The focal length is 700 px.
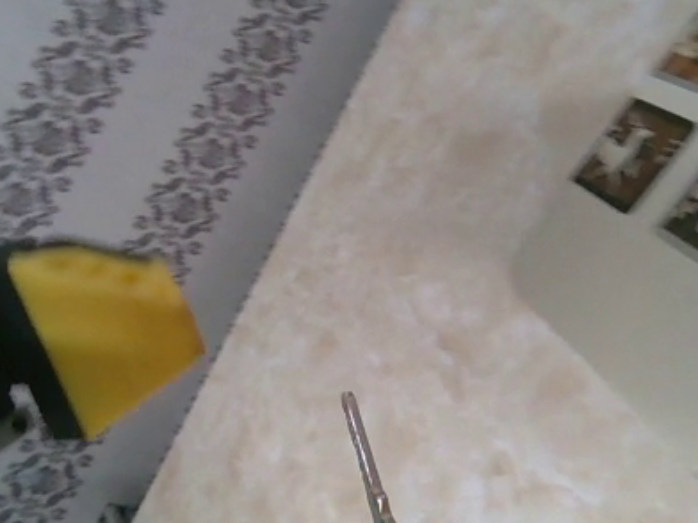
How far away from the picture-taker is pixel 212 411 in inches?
24.38

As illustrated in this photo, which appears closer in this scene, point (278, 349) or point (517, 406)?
point (517, 406)

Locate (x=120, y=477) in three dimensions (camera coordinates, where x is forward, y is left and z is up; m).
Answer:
(0.716, 0.233, -0.221)

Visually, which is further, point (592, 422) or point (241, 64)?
point (241, 64)

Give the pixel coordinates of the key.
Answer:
[371,488]

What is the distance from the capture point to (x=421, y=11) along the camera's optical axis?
0.632m

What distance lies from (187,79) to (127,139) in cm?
8.0

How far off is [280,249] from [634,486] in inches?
16.64

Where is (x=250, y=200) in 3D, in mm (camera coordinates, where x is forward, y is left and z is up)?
(726, 99, 62)

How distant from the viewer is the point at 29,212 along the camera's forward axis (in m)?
0.638

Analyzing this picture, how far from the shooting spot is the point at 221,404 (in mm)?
614

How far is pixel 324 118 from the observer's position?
74.5cm

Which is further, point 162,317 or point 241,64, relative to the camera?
point 241,64

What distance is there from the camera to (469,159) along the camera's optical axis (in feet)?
1.578

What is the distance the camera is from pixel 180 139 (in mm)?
686

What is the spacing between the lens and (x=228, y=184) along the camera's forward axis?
713 millimetres

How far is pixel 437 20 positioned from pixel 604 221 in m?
0.398

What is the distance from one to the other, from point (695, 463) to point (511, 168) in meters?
0.279
